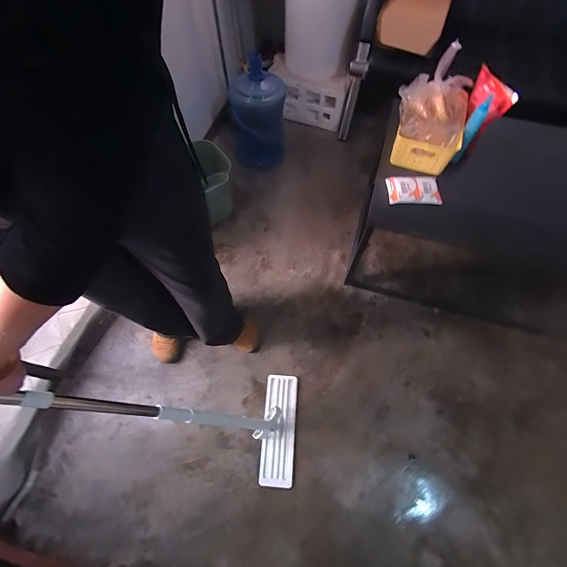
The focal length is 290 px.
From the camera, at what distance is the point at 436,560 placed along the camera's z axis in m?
0.858

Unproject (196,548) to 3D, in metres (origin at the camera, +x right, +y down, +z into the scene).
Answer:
(-0.266, 0.813, 0.883)

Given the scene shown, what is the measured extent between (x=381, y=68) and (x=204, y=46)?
844 millimetres

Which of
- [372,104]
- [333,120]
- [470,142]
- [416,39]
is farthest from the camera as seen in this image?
[333,120]

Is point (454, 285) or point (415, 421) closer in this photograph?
point (415, 421)

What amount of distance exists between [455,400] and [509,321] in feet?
1.493

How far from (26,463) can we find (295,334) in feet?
3.287

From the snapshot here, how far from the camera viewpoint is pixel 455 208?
3.766 feet

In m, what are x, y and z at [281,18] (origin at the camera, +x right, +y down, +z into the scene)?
(-0.013, -1.350, 1.467)

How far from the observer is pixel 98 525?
90.9cm

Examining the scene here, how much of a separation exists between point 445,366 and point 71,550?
4.567 feet

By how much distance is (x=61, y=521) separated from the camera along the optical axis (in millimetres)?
917

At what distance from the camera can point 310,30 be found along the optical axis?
4.419 ft

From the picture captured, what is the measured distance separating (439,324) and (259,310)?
74.3cm

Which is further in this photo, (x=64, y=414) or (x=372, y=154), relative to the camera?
(x=372, y=154)

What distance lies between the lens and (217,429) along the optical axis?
102.0 centimetres

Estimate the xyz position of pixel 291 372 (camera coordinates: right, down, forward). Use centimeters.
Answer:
(3.0, 34.0, 110.0)

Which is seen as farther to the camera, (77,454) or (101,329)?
(101,329)

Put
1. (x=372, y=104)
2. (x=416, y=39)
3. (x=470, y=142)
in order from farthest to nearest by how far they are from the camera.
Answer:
(x=372, y=104)
(x=416, y=39)
(x=470, y=142)

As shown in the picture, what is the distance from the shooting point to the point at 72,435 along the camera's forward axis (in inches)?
40.22

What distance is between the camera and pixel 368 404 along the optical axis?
1036 millimetres

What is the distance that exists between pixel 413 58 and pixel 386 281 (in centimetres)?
99.4

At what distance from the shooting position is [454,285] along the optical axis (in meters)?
1.292
